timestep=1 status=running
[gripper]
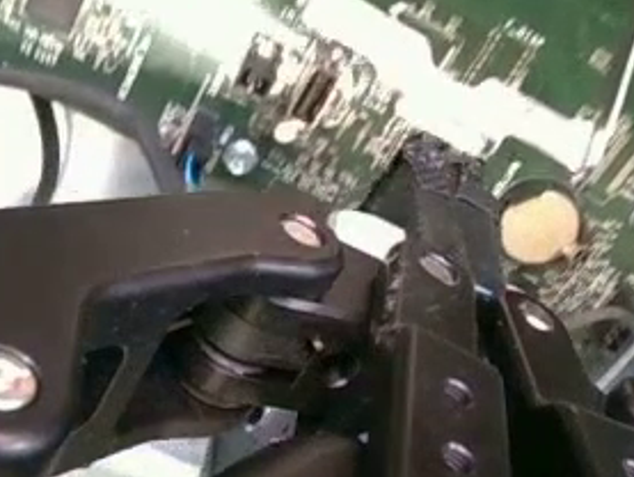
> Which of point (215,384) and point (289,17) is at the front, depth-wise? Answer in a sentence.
In the depth comparison of point (215,384) and point (289,17), the closer one is point (215,384).
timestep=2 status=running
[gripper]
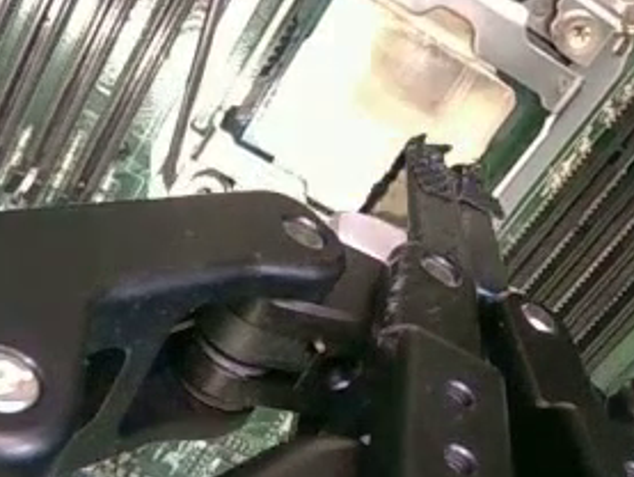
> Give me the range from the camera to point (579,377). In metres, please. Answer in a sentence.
Relative to the camera, point (579,377) sits at a depth of 0.114 metres.
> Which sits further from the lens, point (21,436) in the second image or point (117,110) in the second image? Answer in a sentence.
Between point (117,110) in the second image and point (21,436) in the second image, the one lying at greater depth is point (117,110) in the second image.
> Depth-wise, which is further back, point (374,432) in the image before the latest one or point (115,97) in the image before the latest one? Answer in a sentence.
Between point (374,432) in the image before the latest one and point (115,97) in the image before the latest one, the one lying at greater depth is point (115,97) in the image before the latest one.
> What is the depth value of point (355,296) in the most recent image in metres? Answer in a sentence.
From the lens, point (355,296) in the most recent image is about 0.118 metres away.
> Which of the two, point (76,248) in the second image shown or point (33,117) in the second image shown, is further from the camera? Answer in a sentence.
Between point (76,248) in the second image shown and point (33,117) in the second image shown, the one lying at greater depth is point (33,117) in the second image shown.
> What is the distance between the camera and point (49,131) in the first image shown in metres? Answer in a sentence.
From the lens, point (49,131) in the first image shown is about 0.221 metres away.
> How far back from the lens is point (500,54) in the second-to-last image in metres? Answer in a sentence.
From the look of it, point (500,54) in the second-to-last image is 0.203 metres from the camera.
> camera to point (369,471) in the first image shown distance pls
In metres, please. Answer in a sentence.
The distance from the camera to point (369,471) in the first image shown comes out to 0.080 metres.
